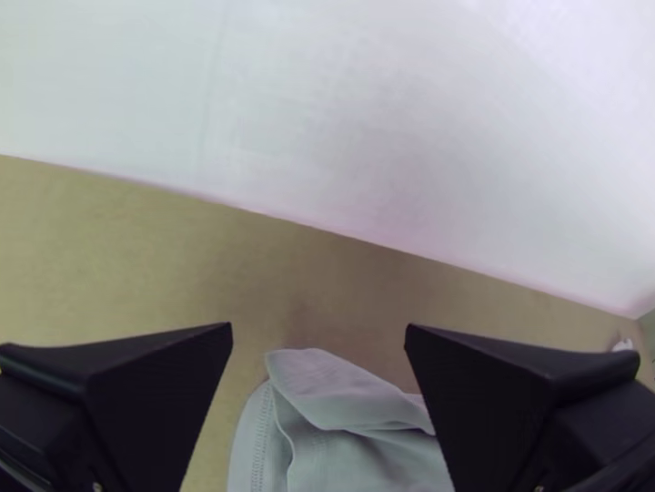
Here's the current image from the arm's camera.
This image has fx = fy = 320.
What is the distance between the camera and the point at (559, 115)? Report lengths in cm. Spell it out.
sixteen centimetres
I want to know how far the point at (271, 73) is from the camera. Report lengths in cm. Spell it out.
fifteen centimetres
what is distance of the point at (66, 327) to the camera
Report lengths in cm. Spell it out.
thirteen centimetres
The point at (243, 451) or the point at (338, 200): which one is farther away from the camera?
the point at (338, 200)
